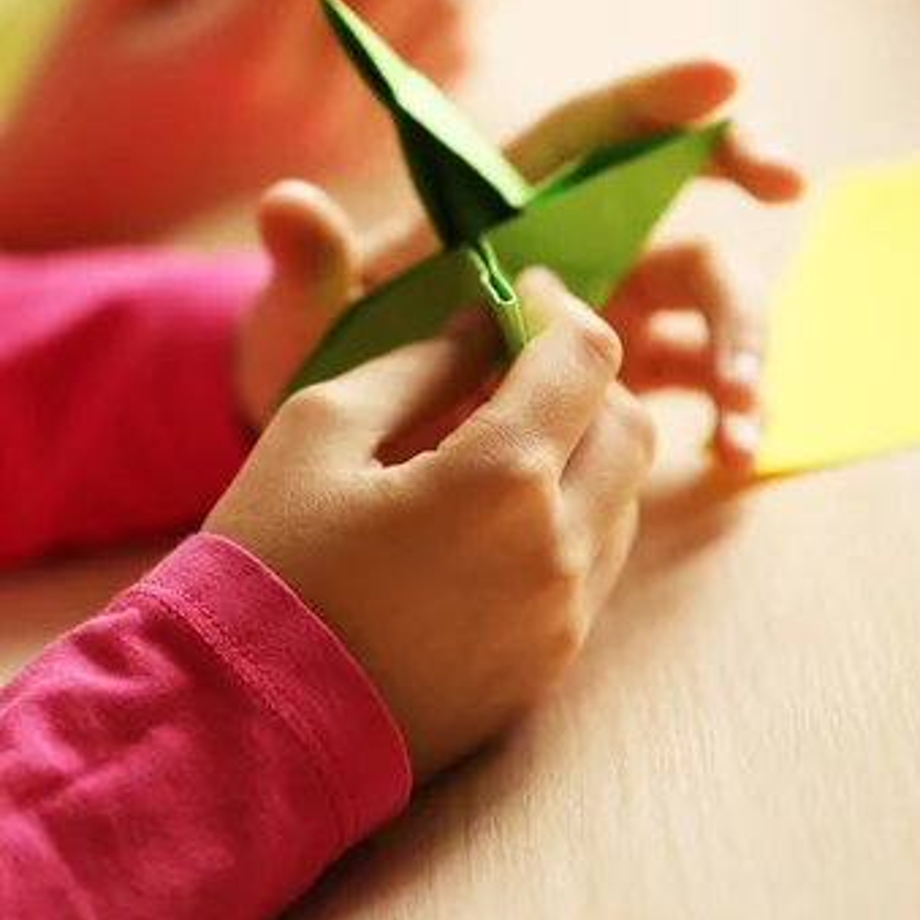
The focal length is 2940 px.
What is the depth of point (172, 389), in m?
0.617
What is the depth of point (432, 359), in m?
0.548
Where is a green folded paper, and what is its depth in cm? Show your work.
Position in the image: (495, 213)
Endpoints: (294, 375), (717, 142)
Span in the image = sqrt((717 - 294)^2 + (375 - 142)^2) = 483 px
True span ≈ 9.2 cm
Distance from the camera = focal length * true span / span in the image = 2940 * 9.2 / 483 = 56.0 cm
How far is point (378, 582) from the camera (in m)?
0.518
